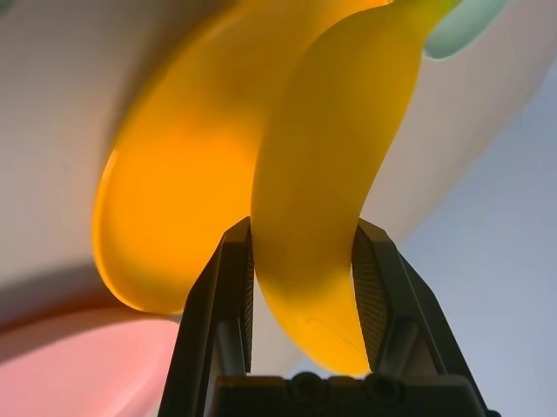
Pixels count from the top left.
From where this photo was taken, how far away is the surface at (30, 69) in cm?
9.0 centimetres
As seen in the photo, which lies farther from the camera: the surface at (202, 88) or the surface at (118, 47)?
The surface at (202, 88)
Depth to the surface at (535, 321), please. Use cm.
52.9 centimetres
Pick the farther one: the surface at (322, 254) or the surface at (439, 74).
The surface at (439, 74)
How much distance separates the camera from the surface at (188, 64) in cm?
12.2 centimetres
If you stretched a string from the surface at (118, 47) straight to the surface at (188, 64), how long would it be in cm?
2.7 centimetres
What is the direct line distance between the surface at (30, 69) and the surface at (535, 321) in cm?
67.9 centimetres
